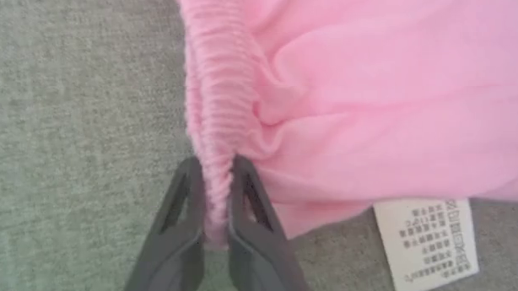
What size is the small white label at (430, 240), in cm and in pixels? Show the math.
Actual size ≈ 2.5 cm
Endpoints: (419, 199), (442, 286)
Size in the image = √((442 - 419)² + (286 - 199)²) = 90 px
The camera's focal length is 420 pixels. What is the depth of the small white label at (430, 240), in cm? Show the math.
Distance = focal length · actual size / size in the image = 420 · 2.5 / 90 = 11.7 cm
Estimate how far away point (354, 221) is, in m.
0.113
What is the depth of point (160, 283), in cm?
6.3
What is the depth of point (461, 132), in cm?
11.6
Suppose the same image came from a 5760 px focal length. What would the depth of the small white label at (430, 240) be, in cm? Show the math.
Distance = focal length · actual size / size in the image = 5760 · 2.5 / 90 = 160.0 cm
